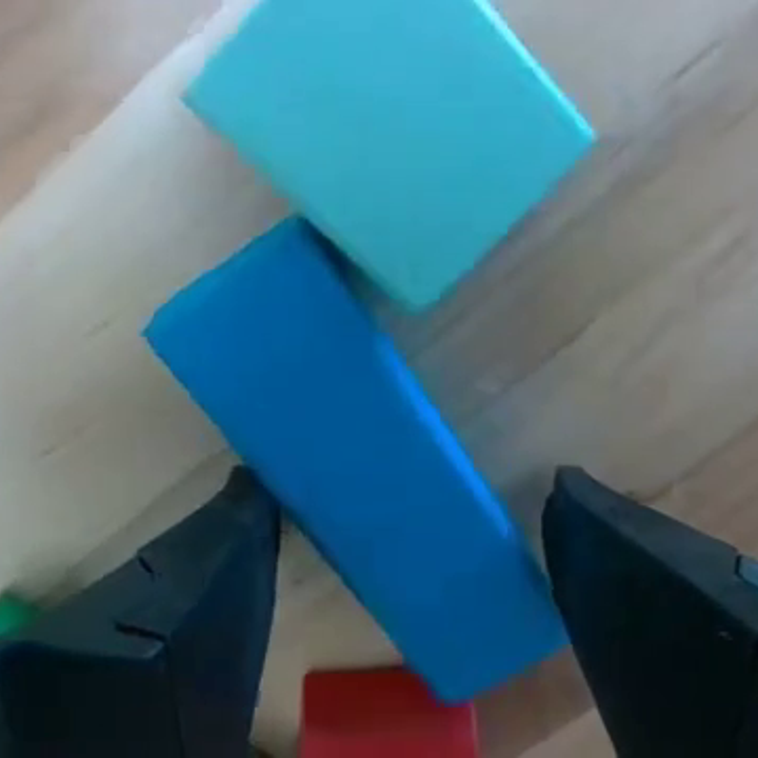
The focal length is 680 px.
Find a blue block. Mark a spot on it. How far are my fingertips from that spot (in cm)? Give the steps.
Where the fingertips would meet: at (409, 504), depth ~ 11.0 cm
Blue block: at (270, 346), depth ~ 8.5 cm
Forward = object depth - fingertip depth = 8.5 - 11.0 = -2.5 cm
Right of the fingertips ~ -1.9 cm
Down from the fingertips ~ -2.4 cm
Straight-line distance = sqrt(forward**2 + right**2 + down**2) = sqrt((-2.5)**2 + (-1.9)**2 + (-2.4)**2) = 4.0 cm
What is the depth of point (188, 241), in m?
0.088
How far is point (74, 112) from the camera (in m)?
0.081
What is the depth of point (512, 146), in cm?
7.3
